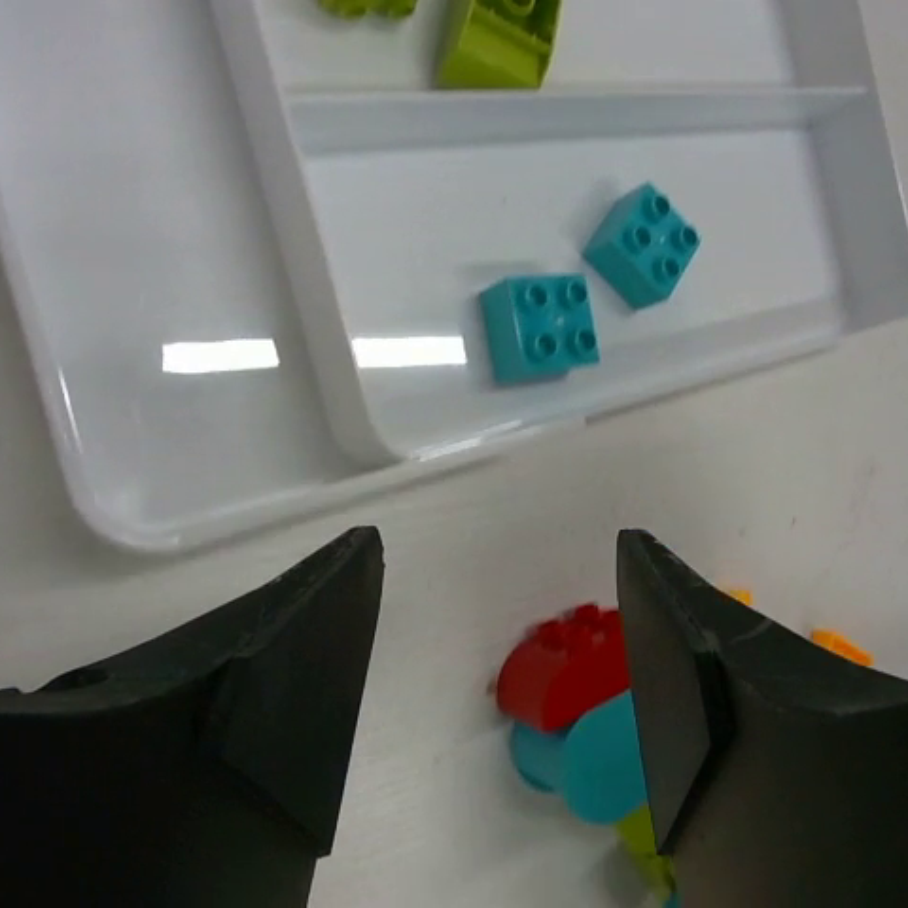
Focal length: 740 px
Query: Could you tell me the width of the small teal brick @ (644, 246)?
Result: The small teal brick @ (644, 246) is roughly 37 millimetres across.
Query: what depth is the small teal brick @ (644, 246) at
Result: The small teal brick @ (644, 246) is at a depth of 263 millimetres.
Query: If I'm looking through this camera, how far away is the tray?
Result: From the viewpoint of this photo, the tray is 213 millimetres away.
